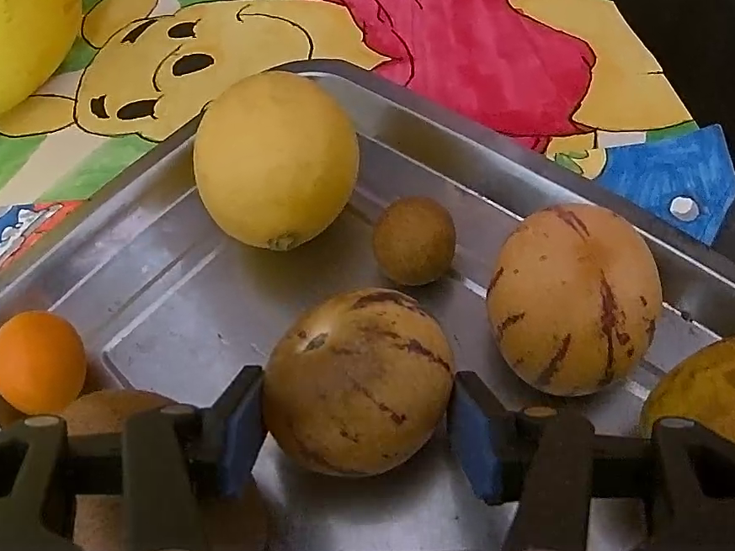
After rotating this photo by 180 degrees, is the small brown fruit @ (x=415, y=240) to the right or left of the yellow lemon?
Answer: Left
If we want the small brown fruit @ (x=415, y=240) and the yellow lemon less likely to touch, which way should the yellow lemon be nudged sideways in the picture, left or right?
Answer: Left
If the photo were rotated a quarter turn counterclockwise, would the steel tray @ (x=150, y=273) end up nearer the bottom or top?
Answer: Bottom
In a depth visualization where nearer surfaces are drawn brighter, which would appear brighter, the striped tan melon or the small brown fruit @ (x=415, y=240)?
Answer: The striped tan melon
